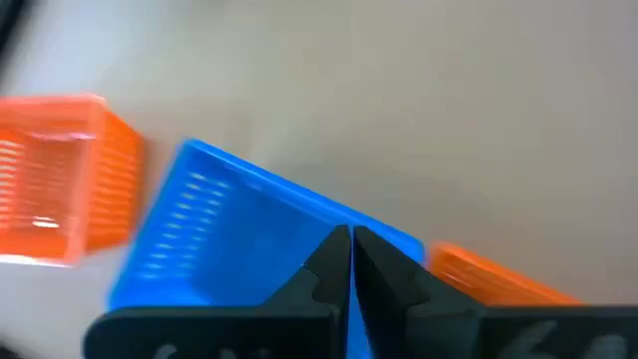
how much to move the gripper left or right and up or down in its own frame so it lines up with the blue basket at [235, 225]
The gripper should go 3.2 inches left and 2.6 inches down.
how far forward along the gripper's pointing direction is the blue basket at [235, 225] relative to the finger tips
About 5.4 inches along the axis.
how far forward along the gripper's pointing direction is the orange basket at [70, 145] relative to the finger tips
About 7.4 inches along the axis.
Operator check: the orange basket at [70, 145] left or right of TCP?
Left, no doubt.
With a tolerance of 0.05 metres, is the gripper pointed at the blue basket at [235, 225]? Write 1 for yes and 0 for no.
0
